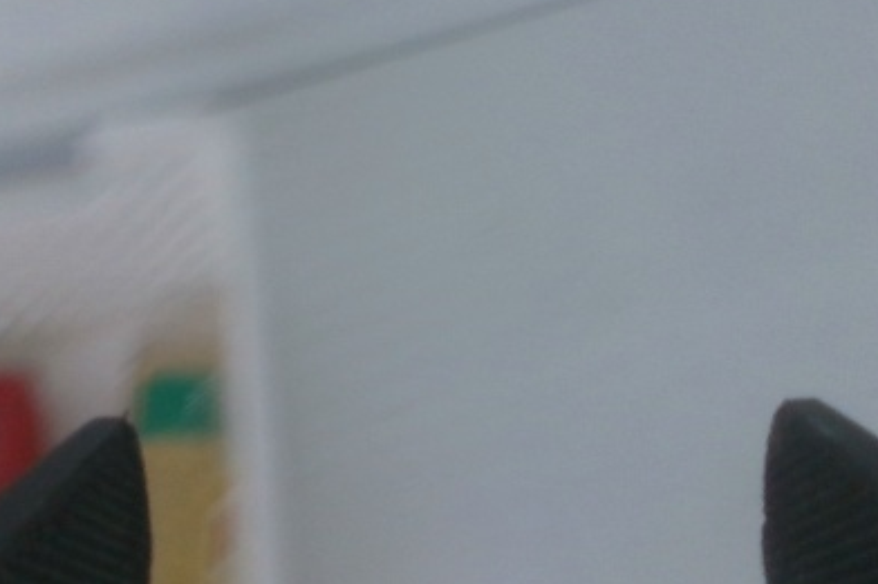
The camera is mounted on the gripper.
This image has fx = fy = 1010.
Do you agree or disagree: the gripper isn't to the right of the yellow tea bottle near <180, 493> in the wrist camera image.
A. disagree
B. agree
A. disagree
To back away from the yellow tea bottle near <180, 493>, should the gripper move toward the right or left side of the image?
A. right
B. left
A. right
